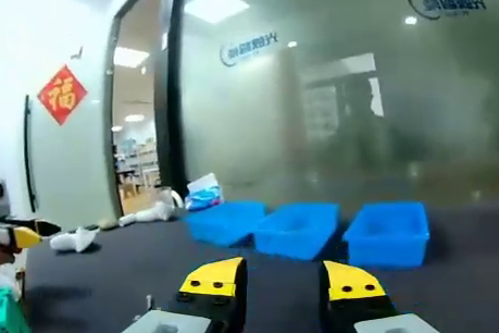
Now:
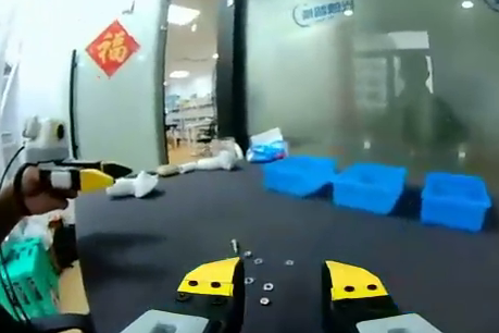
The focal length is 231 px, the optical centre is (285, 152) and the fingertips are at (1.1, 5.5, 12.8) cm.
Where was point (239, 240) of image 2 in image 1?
[154, 296]
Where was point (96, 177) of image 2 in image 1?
[27, 235]
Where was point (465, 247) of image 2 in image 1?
[406, 285]
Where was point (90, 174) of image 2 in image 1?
[22, 232]
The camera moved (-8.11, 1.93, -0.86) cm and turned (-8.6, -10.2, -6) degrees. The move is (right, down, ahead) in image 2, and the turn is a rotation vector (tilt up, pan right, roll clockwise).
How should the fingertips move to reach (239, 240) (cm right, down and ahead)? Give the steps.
Same point in image 1: (154, 296)
Lens distortion: too large to triangulate
Estimated depth ≈ 29.6 cm
Right of the camera ≈ -6.3 cm
Down from the camera ≈ 12.0 cm
From the fingertips = (right, down, depth) - fingertips = (-6.3, 12.0, 29.6) - (1.1, 5.5, 12.8) = (-7.4, 6.5, 16.8) cm
Between the fingers? no
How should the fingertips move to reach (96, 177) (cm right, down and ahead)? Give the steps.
Same point in image 1: (27, 235)
Lens distortion: too large to triangulate
Estimated depth ≈ 20.0 cm
Right of the camera ≈ -22.0 cm
Down from the camera ≈ 2.9 cm
From the fingertips = (right, down, depth) - fingertips = (-22.0, 2.9, 20.0) - (1.1, 5.5, 12.8) = (-23.1, -2.6, 7.2) cm
Between the fingers? no
